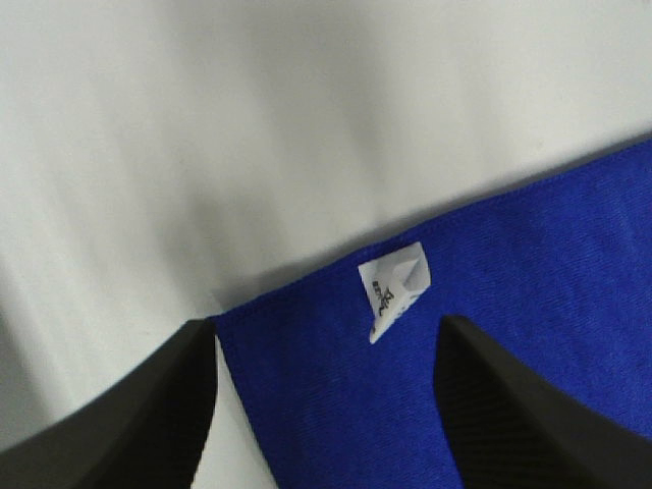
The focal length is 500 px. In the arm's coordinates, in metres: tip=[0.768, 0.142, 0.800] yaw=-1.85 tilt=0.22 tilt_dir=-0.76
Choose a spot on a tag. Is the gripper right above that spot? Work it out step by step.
Tag: pixel (395, 288)
Where the gripper would land: (302, 276)
Gap right in the image ≈ 0.031 m
Gap up in the image ≈ 0.002 m
Image right, in the arm's axes = (cos(yaw), sin(yaw)) = (cos(-1.85), sin(-1.85)) = (-0.276, -0.961)
Image up, in the arm's axes = (-sin(yaw), cos(yaw)) = (0.961, -0.276)
Move = gap right · image right + gap up · image up = 0.031 · (-0.276, -0.961) + 0.002 · (0.961, -0.276) = (-0.007, -0.030) m
Goal = tip + move = (0.768, 0.142) + (-0.007, -0.030) = (0.761, 0.112) m
Length of the move = √((-0.007)² + (-0.030)²) = 0.031 m
Lined up (within 0.02 m)? 0.031 ≥ 0.02, so no
